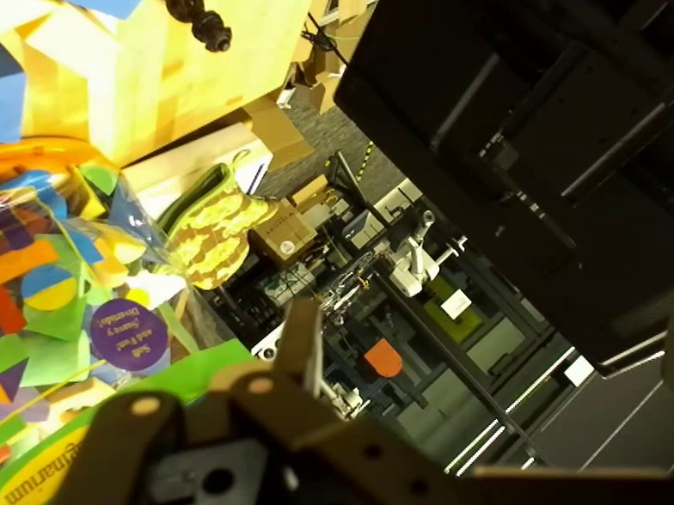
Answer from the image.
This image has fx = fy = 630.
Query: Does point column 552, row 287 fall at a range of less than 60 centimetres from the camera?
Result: no
